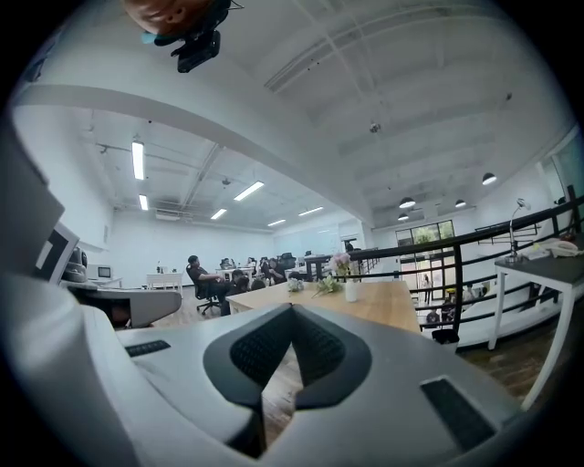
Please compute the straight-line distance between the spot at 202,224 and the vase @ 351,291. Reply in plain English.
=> 6.61 m
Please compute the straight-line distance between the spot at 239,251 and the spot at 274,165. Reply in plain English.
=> 5.71 m
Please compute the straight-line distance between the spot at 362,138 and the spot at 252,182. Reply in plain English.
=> 3.44 m
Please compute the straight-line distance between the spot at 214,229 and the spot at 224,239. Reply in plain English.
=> 0.65 m
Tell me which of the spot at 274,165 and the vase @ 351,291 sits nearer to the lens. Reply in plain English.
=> The vase @ 351,291 is closer to the camera.
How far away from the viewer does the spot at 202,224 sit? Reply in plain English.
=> About 5.61 m from the camera.
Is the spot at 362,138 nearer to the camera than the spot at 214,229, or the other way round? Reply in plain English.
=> The spot at 362,138 is closer.
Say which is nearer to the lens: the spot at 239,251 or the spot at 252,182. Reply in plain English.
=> The spot at 252,182 is closer to the camera.
